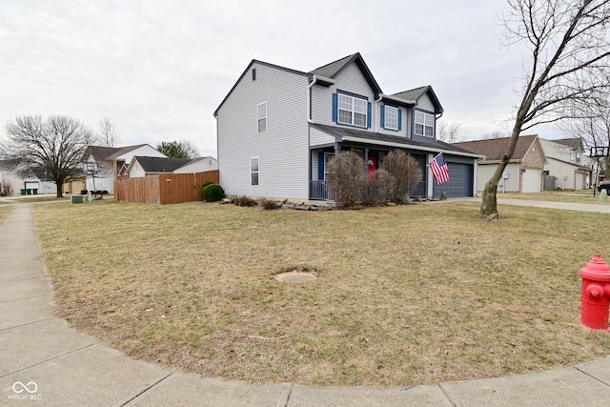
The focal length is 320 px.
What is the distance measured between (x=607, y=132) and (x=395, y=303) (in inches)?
1323

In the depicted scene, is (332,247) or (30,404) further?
(332,247)

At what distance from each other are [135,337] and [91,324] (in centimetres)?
75

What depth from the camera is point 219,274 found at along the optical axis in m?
5.08

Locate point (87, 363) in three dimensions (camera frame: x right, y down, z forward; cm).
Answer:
(-185, 136, 268)

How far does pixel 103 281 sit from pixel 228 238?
10.6 feet

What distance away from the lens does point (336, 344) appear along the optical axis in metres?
2.95

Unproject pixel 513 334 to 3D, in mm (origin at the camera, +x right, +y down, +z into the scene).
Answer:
(2103, 1319, 3182)

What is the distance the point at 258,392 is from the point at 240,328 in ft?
3.48

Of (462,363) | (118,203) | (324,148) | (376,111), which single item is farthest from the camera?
(118,203)

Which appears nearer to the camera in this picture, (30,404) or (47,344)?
(30,404)

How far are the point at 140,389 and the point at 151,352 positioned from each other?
0.54 m

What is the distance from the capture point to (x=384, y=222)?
9695mm

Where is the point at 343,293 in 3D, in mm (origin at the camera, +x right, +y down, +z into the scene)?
(524, 1216, 4277)

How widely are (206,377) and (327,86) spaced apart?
1536cm

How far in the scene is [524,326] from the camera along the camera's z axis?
3363 millimetres

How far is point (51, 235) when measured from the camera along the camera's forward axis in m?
9.49

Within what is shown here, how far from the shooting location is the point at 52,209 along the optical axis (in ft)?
66.7

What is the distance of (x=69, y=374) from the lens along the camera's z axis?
2531 mm

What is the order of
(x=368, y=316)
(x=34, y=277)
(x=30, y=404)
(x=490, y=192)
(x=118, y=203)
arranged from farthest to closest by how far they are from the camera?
1. (x=118, y=203)
2. (x=490, y=192)
3. (x=34, y=277)
4. (x=368, y=316)
5. (x=30, y=404)

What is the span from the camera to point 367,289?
441 centimetres

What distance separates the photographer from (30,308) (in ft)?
12.9
